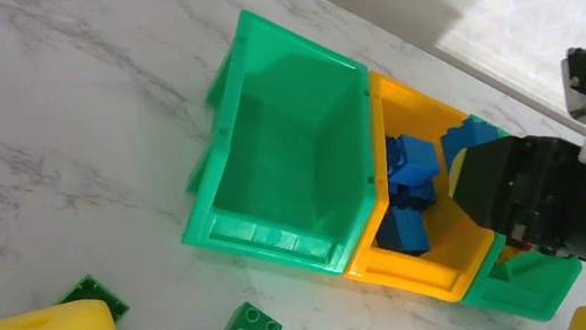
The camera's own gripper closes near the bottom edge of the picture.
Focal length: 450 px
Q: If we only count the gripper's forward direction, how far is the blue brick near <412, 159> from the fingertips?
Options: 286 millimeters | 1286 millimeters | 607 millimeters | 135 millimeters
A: 286 millimeters
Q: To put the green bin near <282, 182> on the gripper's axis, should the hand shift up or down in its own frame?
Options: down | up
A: down
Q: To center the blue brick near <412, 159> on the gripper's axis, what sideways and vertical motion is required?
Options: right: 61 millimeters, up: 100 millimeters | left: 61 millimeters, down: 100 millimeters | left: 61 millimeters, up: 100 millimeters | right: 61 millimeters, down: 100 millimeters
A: right: 61 millimeters, down: 100 millimeters
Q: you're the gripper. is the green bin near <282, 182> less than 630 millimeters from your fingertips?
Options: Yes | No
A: Yes
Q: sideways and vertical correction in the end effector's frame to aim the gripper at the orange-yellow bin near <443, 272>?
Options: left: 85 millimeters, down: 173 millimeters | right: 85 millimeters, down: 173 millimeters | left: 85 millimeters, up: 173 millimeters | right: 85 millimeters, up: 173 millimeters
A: right: 85 millimeters, down: 173 millimeters
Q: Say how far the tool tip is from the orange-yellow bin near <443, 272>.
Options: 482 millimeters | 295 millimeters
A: 295 millimeters
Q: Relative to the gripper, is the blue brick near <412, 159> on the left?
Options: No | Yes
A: No
